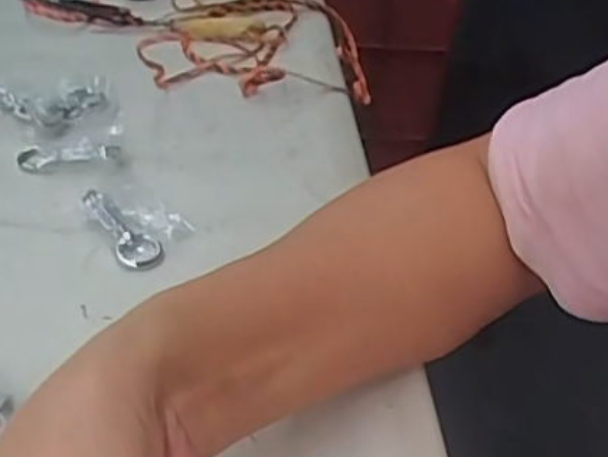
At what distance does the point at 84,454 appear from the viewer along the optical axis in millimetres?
221

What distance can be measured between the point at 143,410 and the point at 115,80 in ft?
1.086

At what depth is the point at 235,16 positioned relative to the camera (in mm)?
602

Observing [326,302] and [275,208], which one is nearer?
[326,302]

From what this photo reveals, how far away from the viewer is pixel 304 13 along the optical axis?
0.637m

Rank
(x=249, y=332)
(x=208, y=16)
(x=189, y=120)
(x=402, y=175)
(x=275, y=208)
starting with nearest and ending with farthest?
(x=249, y=332), (x=402, y=175), (x=275, y=208), (x=189, y=120), (x=208, y=16)

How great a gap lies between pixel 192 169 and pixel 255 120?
0.071m

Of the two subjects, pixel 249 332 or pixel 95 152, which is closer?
pixel 249 332

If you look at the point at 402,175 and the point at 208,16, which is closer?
the point at 402,175

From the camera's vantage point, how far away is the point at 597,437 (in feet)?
1.581

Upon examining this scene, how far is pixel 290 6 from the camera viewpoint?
2.096 ft

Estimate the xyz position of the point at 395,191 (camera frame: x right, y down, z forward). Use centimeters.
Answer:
(4.1, -1.7, 36.4)

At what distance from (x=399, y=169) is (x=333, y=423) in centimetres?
12.2

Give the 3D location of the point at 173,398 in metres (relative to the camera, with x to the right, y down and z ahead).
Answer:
(-0.041, 0.054, 0.260)

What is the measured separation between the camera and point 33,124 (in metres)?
0.479

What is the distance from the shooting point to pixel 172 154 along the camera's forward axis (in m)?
0.482

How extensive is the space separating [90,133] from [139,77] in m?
0.079

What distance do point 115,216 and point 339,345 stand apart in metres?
0.162

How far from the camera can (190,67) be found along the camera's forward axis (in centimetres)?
55.6

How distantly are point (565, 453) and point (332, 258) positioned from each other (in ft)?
0.826

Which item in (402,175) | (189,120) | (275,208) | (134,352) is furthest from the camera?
(189,120)

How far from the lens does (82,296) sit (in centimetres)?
38.6

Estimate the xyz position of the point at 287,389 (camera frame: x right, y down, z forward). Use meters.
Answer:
(-0.006, 0.059, 0.299)
